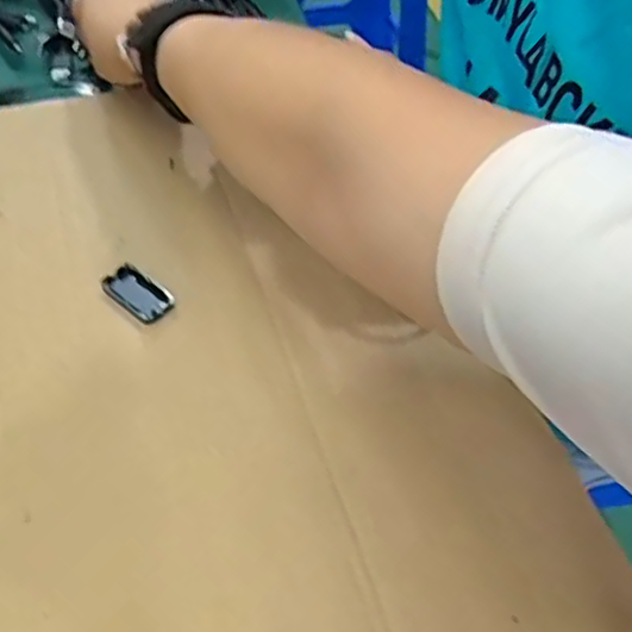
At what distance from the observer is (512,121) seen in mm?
249

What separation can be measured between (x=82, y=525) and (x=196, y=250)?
177 mm

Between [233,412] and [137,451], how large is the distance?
5.1 cm

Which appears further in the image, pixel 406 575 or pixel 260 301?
pixel 260 301

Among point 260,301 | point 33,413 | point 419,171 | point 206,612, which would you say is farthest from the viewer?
point 260,301

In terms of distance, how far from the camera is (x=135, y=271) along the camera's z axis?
42.4 centimetres

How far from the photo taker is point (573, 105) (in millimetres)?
392

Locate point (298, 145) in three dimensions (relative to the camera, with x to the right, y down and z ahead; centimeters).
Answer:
(-0.7, -6.6, 28.9)

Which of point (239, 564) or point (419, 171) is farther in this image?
point (239, 564)

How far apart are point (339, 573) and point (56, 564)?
0.124 meters

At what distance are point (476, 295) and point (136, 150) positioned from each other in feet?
1.084

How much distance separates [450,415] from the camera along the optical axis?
1.145 feet

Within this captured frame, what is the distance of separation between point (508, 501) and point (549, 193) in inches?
6.64

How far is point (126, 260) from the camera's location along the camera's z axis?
43.5 cm

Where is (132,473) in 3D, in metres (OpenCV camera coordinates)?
(-0.088, 0.075, 0.350)

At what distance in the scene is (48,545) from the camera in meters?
0.324

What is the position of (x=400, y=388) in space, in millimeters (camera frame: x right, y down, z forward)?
(42, 36, 363)

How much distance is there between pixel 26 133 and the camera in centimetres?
49.8

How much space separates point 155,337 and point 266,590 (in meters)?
0.152

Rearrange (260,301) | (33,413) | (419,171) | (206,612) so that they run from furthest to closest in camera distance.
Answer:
(260,301)
(33,413)
(206,612)
(419,171)

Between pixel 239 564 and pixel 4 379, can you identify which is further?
pixel 4 379

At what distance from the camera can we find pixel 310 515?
33.4cm

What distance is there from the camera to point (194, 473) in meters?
0.350
